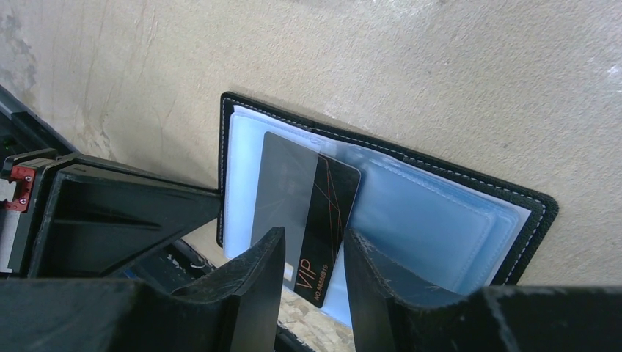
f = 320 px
Which do the jaws come closer to, the dark card printed VIP near [307, 186] or the card holder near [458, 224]?
The answer is the dark card printed VIP.
